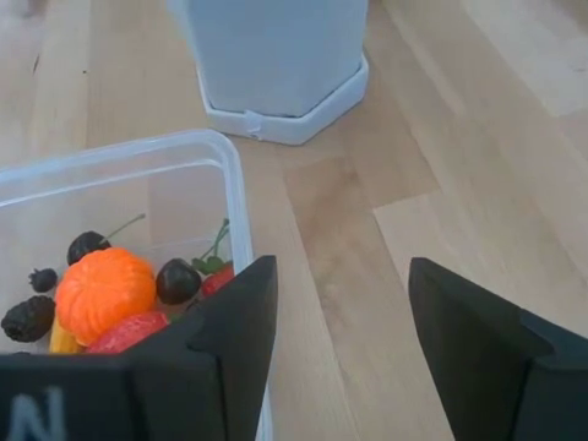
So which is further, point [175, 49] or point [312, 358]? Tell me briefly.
Looks like point [175, 49].
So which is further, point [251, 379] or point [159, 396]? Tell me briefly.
Looks like point [251, 379].
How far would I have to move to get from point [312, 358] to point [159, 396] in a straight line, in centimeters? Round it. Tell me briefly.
18cm or so.
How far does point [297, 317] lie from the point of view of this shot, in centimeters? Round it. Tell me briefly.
22cm or so.
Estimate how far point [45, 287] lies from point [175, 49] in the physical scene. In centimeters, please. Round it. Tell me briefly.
~23cm
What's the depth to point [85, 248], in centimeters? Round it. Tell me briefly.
It's about 23cm away.
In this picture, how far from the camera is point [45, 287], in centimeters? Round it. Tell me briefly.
Around 24cm.
